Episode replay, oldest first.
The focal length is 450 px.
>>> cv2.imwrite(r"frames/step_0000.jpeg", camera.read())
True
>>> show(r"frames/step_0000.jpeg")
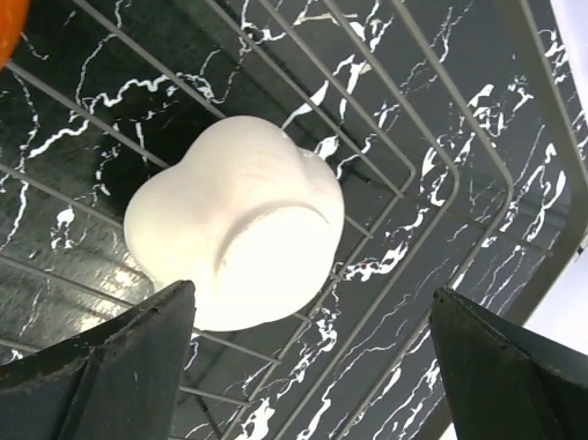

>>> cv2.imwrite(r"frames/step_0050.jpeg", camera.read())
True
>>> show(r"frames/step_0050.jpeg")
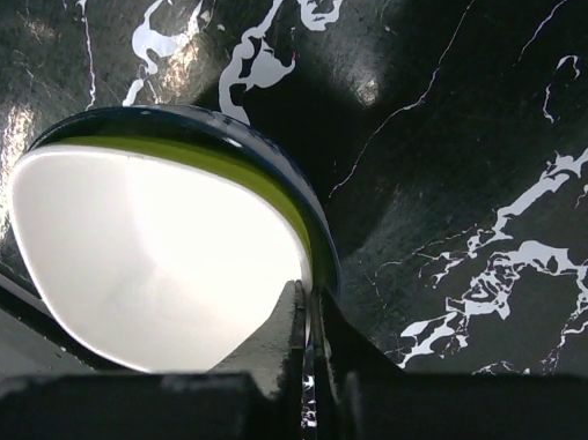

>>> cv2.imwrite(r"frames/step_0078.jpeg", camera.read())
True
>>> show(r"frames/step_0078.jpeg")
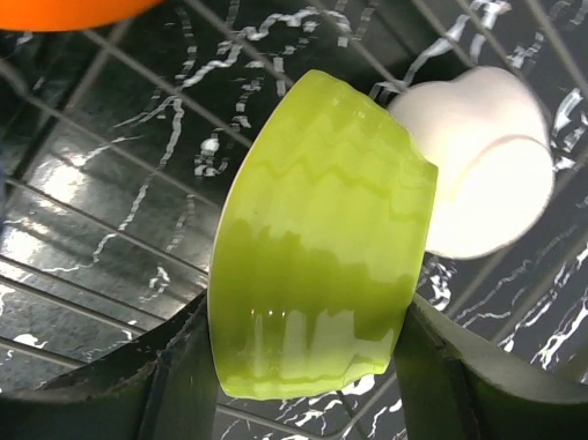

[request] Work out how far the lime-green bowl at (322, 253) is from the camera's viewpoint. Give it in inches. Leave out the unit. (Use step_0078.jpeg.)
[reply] 4.2
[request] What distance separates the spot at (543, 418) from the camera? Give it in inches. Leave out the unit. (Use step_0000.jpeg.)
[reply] 2.8
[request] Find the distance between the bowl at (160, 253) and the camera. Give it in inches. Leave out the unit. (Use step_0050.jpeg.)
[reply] 7.4
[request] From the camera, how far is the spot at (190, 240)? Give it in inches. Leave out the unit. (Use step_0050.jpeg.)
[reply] 7.2
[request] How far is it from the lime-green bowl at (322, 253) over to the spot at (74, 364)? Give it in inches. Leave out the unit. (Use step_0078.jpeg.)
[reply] 7.4
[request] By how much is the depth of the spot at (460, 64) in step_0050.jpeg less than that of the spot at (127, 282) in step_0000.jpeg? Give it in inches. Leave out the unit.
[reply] 2.3
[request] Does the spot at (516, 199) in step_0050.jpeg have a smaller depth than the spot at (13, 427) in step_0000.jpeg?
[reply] no
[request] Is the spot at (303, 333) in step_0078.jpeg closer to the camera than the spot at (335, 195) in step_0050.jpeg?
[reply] yes
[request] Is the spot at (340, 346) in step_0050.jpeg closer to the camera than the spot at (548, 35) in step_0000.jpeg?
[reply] yes
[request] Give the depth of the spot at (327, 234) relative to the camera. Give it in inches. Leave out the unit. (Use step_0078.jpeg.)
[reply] 4.2
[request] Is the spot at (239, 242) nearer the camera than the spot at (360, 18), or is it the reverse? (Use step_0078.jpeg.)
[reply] spot at (239, 242)
